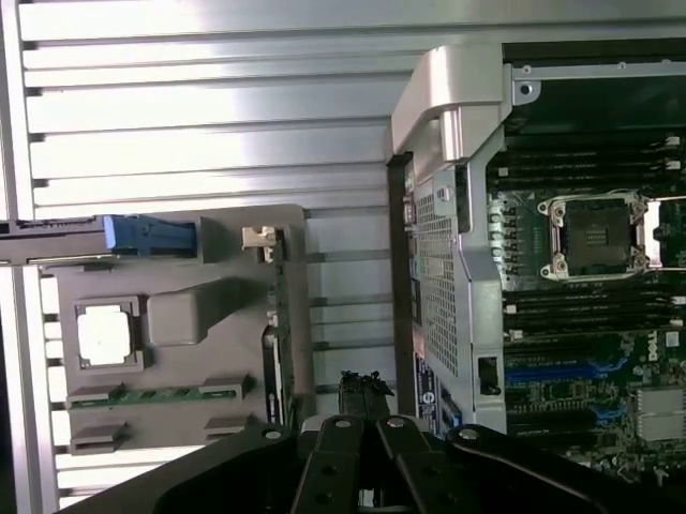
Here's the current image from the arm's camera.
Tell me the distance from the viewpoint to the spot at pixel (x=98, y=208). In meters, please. About 0.373 meters.
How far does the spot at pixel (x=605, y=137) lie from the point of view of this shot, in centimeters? About 36.2 centimeters.
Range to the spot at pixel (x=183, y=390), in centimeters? About 36.1 centimeters.
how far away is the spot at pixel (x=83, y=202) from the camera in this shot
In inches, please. About 14.7 inches.
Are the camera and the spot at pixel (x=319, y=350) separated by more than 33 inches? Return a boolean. False
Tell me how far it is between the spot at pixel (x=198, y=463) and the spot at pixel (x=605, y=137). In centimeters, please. About 40.5 centimeters.
